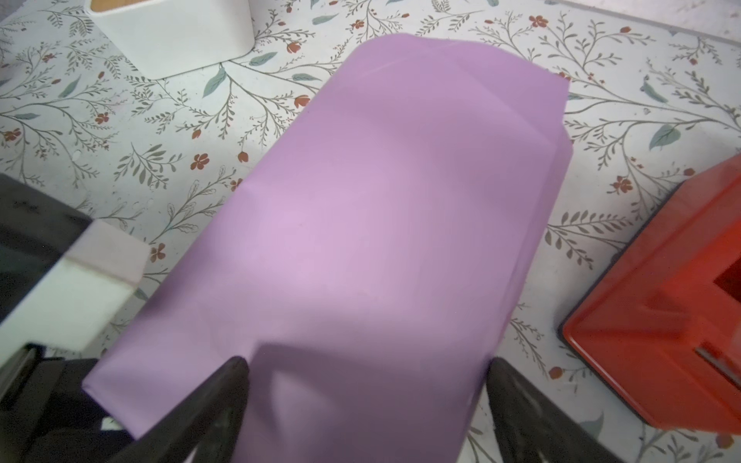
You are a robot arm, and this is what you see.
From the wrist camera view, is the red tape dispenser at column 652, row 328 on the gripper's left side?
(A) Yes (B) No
(B) No
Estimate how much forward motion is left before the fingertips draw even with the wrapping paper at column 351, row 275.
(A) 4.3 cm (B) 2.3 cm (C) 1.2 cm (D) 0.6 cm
(B) 2.3 cm
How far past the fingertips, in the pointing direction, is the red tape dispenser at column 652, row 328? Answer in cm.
2.1 cm
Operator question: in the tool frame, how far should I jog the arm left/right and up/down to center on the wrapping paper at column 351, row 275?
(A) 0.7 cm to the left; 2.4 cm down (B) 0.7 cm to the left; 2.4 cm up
(B) 0.7 cm to the left; 2.4 cm up
